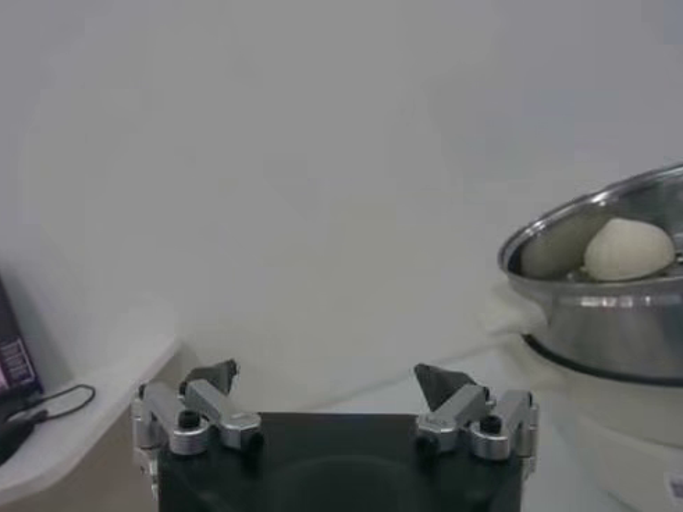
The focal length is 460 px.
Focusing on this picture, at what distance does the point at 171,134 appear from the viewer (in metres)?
0.728

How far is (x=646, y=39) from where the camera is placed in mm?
658

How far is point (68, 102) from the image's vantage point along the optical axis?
2.405ft

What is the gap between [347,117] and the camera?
27.69 inches

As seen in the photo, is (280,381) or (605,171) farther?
(280,381)

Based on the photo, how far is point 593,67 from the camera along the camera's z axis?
669mm

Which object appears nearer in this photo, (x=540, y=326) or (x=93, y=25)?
(x=540, y=326)

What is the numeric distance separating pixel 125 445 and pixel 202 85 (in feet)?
2.168

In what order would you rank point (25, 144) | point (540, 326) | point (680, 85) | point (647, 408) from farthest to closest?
point (25, 144), point (680, 85), point (540, 326), point (647, 408)

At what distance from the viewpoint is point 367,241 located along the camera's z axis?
73.1cm

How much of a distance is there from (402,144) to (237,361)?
0.449m

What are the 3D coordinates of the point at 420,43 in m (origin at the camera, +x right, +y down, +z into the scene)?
(0.114, -0.308, 0.680)

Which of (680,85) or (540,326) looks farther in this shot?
(680,85)

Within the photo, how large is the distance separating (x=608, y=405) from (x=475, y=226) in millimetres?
389

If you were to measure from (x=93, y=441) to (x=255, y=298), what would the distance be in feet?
1.065

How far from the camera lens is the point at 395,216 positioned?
0.721 metres

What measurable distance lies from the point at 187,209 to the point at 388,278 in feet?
1.146

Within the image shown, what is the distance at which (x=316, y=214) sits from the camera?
0.730 meters

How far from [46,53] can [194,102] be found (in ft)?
0.882

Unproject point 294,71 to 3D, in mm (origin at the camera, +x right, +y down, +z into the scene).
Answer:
(-73, -280, 699)

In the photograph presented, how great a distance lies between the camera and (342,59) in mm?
691

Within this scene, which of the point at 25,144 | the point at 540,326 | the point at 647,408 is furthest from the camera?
the point at 25,144

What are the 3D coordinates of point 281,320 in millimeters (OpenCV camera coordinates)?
(-101, 108, 761)
